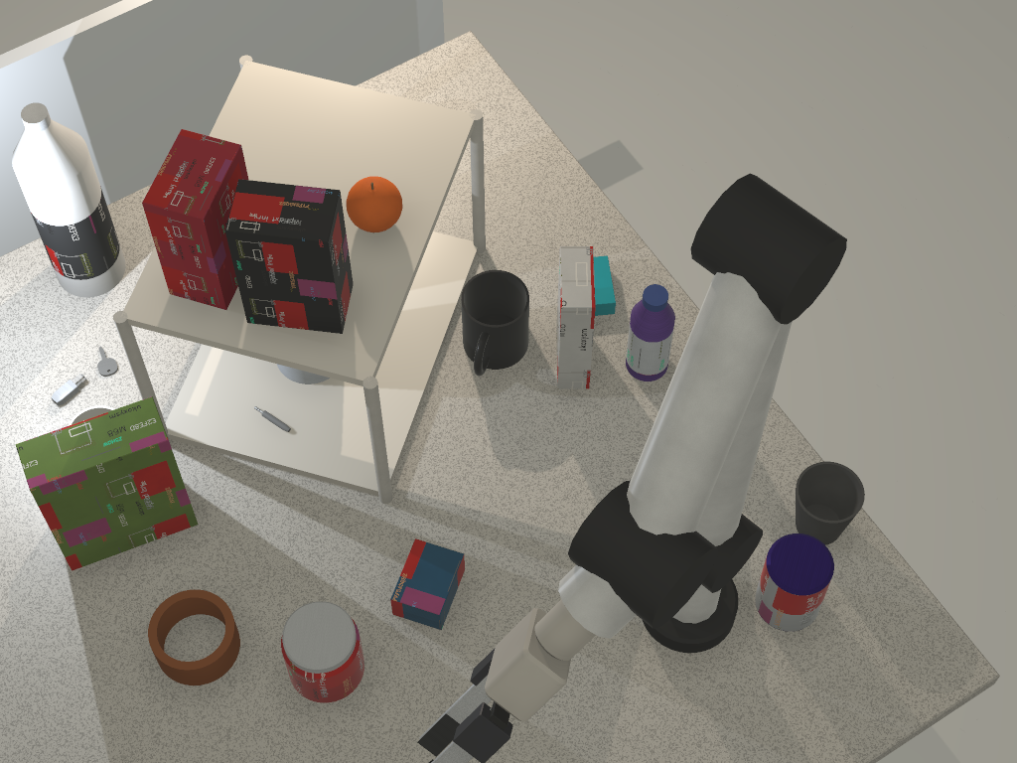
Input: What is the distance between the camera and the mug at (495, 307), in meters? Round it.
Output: about 2.2 metres
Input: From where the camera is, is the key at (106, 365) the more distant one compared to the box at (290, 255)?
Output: yes
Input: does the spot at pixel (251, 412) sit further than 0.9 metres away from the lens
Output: yes
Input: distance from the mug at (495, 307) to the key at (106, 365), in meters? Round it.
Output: about 0.5 metres
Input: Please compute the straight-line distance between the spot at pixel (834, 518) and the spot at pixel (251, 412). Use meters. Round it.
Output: about 0.7 metres
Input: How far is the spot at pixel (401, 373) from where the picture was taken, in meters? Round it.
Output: about 2.1 metres
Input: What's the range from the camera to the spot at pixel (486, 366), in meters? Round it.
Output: about 2.1 metres
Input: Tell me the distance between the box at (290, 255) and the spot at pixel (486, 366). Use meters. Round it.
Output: about 0.4 metres
